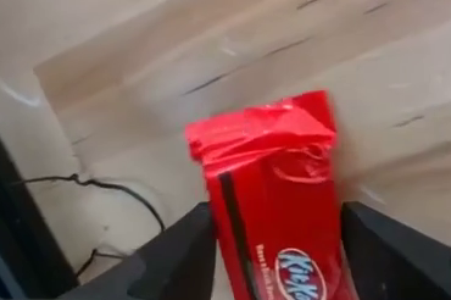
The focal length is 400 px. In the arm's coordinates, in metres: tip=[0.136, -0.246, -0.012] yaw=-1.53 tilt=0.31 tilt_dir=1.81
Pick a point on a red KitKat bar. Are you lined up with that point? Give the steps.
Red KitKat bar: pixel (273, 220)
Spot straight below the gripper: (283, 218)
Offset right in the picture ≈ 0.001 m
Offset up in the picture ≈ 0.012 m
Picture right, in the arm's axes = (cos(yaw), sin(yaw)) = (cos(-1.53), sin(-1.53)) = (0.041, -0.999)
Picture up, in the arm's axes = (-sin(yaw), cos(yaw)) = (0.999, 0.041)
Move = offset right × picture right + offset up × picture up = 0.001 × (0.041, -0.999) + 0.012 × (0.999, 0.041) = (0.012, -0.001) m
Target = tip + move = (0.136, -0.246) + (0.012, -0.001) = (0.148, -0.247) m
Distance to move = √(0.012² + (-0.001)²) = 0.012 m
Lined up (within 0.02 m)? 0.012 < 0.02, so yes
